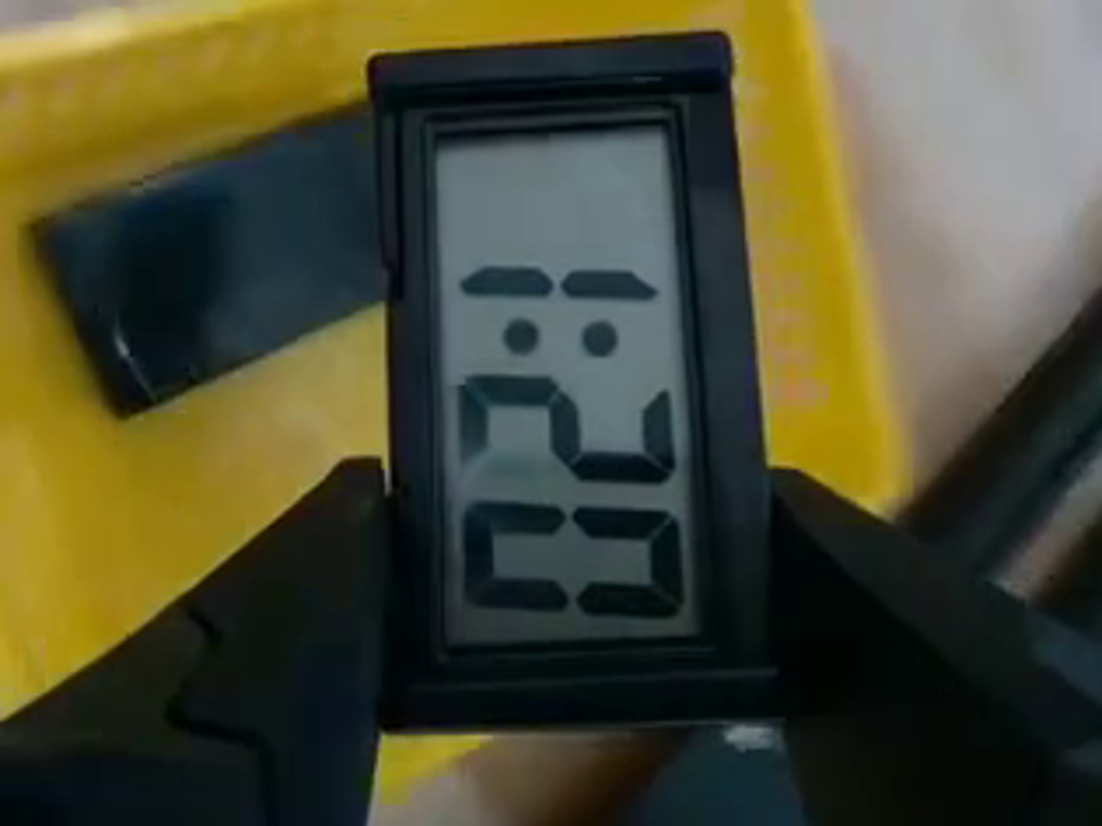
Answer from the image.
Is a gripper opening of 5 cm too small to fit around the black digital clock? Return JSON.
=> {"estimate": false}
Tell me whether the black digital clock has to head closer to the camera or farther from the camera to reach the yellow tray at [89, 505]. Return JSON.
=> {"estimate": "farther"}
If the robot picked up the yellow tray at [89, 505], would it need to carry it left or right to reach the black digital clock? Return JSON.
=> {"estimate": "right"}
